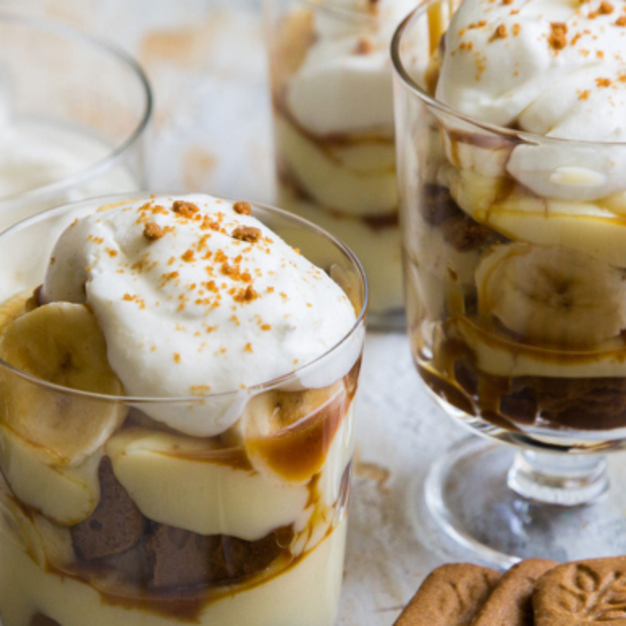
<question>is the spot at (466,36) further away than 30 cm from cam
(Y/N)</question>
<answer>Y.</answer>
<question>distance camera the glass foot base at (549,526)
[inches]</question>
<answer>About 19.1 in from the camera.</answer>
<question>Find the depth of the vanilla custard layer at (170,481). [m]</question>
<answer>Estimated at 0.368 m.</answer>
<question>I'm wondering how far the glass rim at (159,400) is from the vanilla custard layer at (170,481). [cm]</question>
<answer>Straight line: 1.8 cm.</answer>
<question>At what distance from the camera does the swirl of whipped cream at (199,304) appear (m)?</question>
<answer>That's 0.372 m.</answer>
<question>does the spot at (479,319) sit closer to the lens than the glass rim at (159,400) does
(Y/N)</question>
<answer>N.</answer>
